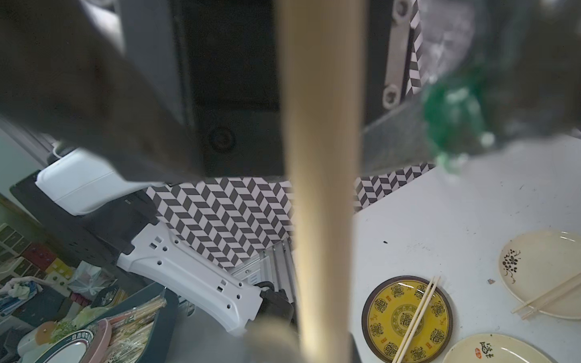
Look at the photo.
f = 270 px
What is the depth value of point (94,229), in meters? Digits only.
0.345
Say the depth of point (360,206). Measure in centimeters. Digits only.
71.0
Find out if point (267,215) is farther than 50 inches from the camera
no
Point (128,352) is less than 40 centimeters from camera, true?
no
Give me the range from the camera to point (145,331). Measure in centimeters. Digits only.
62.6
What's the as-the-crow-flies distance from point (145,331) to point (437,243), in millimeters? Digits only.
665
